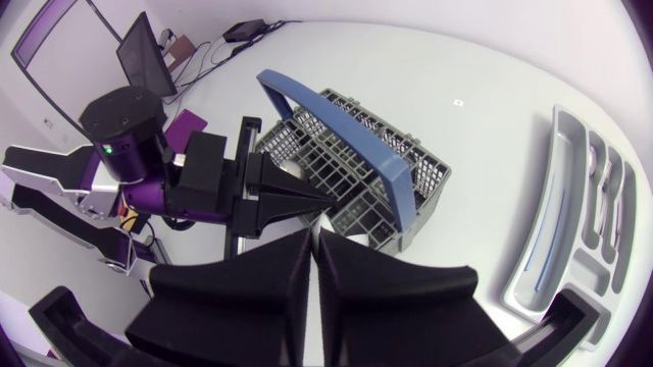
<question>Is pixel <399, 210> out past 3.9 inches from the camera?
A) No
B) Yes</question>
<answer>B) Yes</answer>
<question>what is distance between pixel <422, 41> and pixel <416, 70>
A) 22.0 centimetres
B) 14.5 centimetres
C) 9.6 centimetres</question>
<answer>B) 14.5 centimetres</answer>
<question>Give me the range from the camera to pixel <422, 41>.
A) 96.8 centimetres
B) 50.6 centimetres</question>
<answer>B) 50.6 centimetres</answer>
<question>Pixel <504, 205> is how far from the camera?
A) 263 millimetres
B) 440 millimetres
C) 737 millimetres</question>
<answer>A) 263 millimetres</answer>
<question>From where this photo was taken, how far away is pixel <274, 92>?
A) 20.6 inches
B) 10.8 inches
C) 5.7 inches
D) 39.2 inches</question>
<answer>B) 10.8 inches</answer>
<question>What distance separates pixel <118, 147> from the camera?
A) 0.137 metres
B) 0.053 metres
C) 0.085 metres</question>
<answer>A) 0.137 metres</answer>
